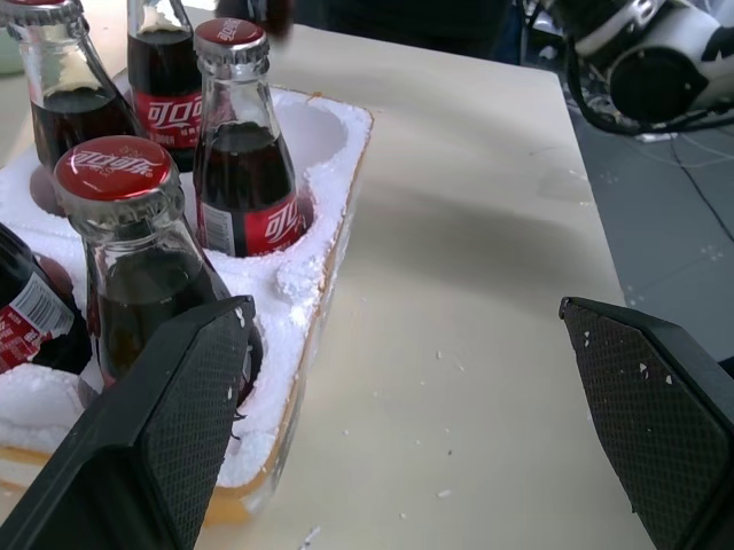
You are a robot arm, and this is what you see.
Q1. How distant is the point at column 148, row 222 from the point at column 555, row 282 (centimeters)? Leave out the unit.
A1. 30.8

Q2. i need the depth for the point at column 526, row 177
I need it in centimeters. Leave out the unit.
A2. 44.0

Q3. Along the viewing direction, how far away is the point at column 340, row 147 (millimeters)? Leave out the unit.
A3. 263

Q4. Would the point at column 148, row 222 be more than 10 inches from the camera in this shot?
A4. no

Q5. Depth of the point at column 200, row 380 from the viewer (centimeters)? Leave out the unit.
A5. 7.2

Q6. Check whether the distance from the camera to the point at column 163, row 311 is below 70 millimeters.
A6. no

